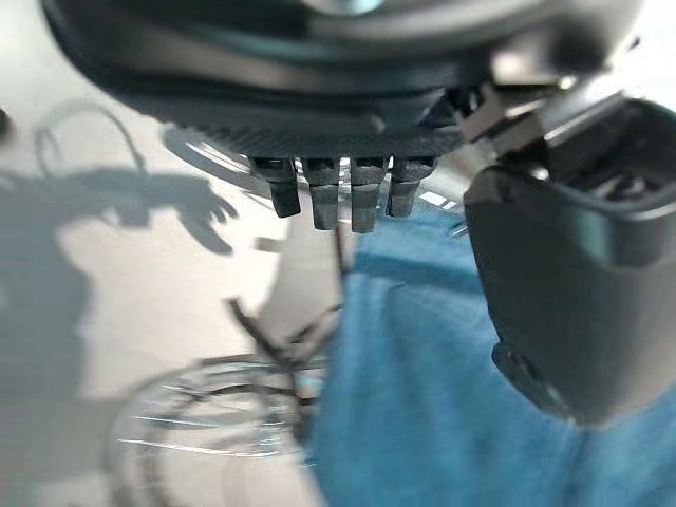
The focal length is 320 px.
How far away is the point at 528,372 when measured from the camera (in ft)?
0.251

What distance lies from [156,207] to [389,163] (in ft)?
1.748

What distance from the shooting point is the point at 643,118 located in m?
0.047

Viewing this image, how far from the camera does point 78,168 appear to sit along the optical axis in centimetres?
46.5

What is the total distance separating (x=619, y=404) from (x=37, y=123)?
2.069 ft

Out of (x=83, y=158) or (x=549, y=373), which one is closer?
(x=549, y=373)

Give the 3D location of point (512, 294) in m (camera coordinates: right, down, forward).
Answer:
(0.034, 0.006, 0.069)

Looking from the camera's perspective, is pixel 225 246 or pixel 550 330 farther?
pixel 225 246

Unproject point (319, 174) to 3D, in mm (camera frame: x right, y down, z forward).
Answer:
(-14, -38, 135)

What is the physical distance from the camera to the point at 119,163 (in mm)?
494

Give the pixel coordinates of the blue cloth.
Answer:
[423, 370]

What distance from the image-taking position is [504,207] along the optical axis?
0.060 m

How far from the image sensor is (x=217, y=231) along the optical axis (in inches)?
24.43

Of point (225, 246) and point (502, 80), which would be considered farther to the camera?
point (225, 246)

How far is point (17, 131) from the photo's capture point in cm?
41.2

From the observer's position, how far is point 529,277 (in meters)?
0.063

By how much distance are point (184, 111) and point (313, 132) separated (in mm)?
24

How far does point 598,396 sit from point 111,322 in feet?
2.222
